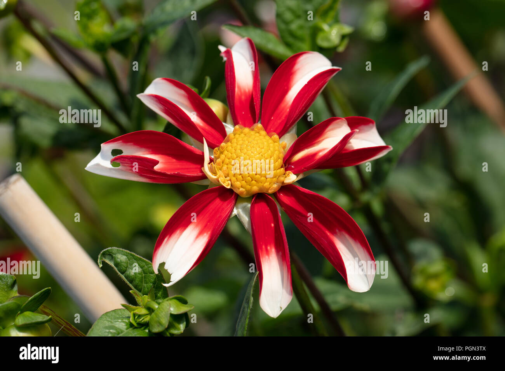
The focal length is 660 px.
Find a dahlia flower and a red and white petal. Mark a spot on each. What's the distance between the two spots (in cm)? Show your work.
Dahlia flower: at (242, 171), depth ≈ 18.7 cm
Red and white petal: at (270, 255), depth ≈ 18.4 cm
Offset in the image plane ≈ 2.5 cm
Depth offset = 18.7 - 18.4 = 0.3 cm
Distance = sqrt(offset in the image plane^2 + depth offset^2) = sqrt(2.5^2 + 0.3^2) = 2.5 cm
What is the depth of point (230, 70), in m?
0.194
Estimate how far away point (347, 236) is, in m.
0.185
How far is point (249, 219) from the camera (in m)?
0.189
